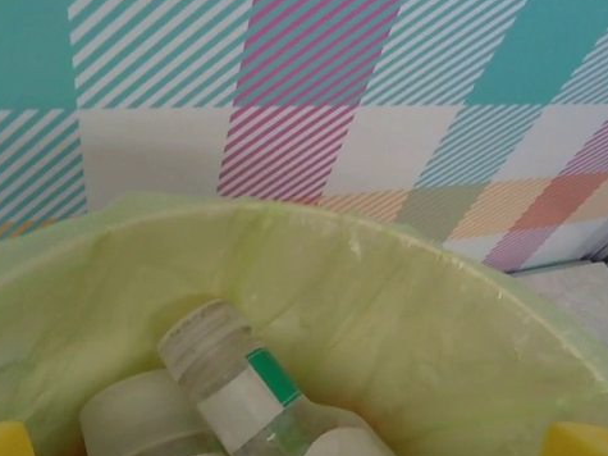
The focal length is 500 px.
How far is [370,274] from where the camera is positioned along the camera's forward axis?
0.22m

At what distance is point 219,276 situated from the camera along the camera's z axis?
0.21 m

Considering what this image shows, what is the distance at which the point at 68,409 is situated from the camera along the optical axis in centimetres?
21.8

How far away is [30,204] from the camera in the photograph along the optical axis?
30.6 cm

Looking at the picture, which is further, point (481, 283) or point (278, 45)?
point (278, 45)

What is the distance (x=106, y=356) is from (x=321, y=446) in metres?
0.10

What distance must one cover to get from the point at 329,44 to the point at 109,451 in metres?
0.24

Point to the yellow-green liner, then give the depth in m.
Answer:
(417, 322), 0.226 m

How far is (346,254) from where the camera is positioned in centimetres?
21.0

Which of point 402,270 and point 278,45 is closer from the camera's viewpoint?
point 402,270

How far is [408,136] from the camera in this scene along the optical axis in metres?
0.38

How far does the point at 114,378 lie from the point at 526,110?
14.15 inches

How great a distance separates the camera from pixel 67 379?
8.02 inches

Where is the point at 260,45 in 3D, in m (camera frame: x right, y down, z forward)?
(-0.024, -0.099, 0.279)

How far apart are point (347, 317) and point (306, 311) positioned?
0.066ft

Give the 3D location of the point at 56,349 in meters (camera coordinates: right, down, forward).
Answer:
(-0.094, 0.046, 0.185)

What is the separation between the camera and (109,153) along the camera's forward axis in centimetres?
29.8

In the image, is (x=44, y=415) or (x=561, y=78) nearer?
(x=44, y=415)
